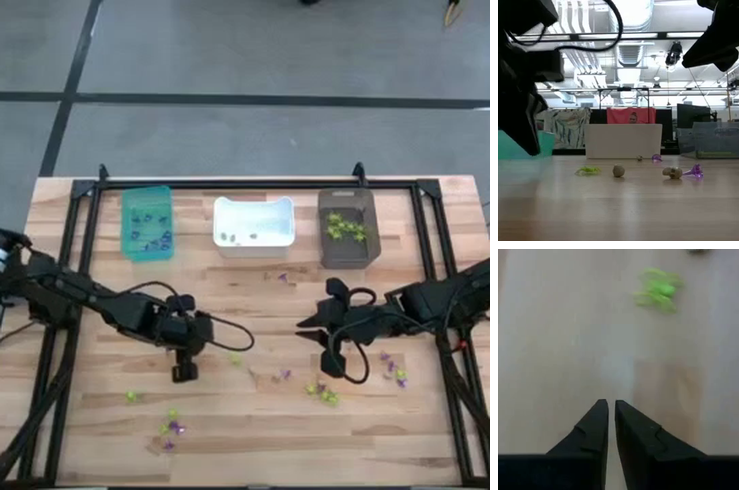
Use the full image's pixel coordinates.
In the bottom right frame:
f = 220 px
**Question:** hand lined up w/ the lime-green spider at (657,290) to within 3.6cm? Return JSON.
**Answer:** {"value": false}

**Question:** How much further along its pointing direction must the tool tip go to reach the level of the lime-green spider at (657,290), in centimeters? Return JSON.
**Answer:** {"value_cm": 4.9}

